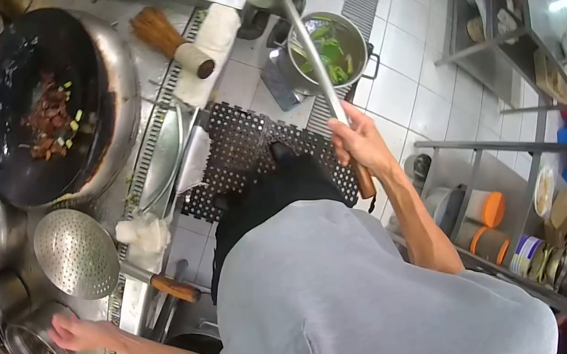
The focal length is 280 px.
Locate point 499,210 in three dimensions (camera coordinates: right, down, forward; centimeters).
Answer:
(86.5, 14.2, 86.6)

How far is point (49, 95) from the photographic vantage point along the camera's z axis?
0.47m

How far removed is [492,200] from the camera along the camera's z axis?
862 mm

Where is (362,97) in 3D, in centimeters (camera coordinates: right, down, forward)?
(43.3, -42.4, 143.1)

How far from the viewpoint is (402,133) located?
147.0 cm

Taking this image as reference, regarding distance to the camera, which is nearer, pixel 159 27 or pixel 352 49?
pixel 159 27

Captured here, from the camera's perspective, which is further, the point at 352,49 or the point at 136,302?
the point at 352,49

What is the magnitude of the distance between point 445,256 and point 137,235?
577 mm

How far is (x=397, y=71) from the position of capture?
1450mm

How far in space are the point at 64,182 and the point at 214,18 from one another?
510 mm

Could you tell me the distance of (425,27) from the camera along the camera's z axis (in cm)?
142.8

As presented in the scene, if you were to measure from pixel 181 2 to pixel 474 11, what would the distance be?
1658 millimetres

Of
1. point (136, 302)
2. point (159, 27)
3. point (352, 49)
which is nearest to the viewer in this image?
point (159, 27)

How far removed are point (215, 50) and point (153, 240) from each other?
0.44 metres

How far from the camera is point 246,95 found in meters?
1.32

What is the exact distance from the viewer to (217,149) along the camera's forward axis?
1337mm

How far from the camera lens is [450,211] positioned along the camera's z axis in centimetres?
123.4

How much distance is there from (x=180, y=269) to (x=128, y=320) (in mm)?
705

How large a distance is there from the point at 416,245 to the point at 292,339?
26.9 cm

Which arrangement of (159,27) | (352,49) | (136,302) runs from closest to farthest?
(159,27) → (136,302) → (352,49)

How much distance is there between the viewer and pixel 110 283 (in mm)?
574

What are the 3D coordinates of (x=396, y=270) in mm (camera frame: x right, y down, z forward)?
(122, 101, 273)
